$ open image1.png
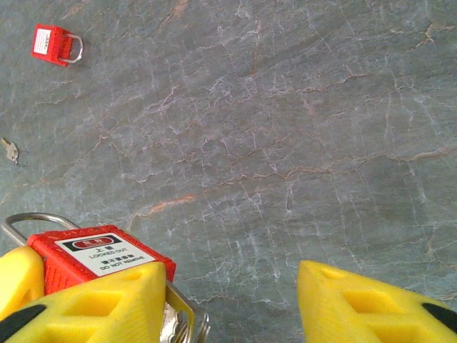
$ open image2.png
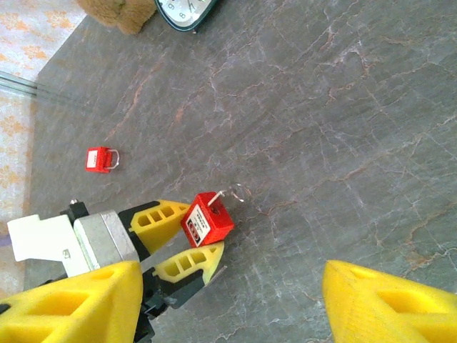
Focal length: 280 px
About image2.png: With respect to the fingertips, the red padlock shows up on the left side of the frame.
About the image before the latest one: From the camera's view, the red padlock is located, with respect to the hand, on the left.
